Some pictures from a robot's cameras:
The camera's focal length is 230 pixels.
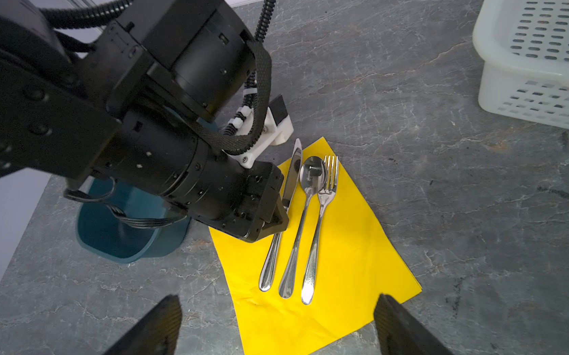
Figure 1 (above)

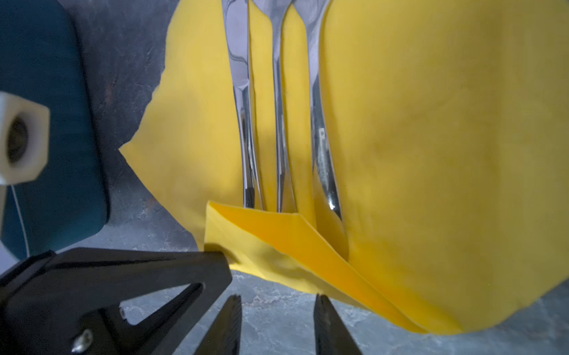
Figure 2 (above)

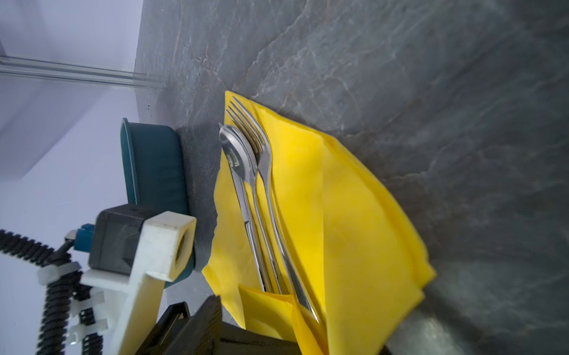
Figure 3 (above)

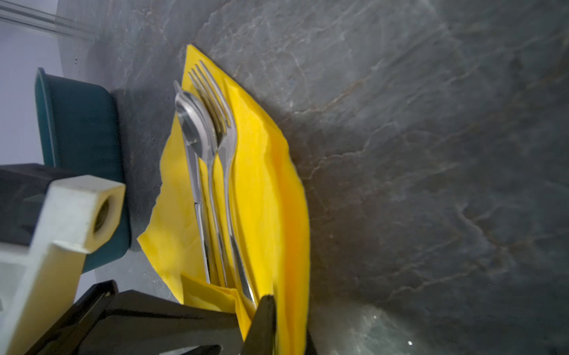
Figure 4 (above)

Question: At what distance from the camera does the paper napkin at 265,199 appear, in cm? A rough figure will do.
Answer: That's 12 cm.

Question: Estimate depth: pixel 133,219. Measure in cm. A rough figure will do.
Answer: About 29 cm from the camera.

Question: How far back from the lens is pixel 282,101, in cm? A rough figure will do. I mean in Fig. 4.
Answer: Its depth is about 12 cm.

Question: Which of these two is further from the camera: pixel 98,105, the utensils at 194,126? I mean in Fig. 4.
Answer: Probably pixel 98,105.

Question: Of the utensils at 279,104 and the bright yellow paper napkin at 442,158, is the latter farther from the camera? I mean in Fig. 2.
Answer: no

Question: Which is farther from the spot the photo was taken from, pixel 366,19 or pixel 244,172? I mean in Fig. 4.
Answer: pixel 244,172

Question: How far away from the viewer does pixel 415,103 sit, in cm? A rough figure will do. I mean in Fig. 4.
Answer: Pixel 415,103 sits about 8 cm away.

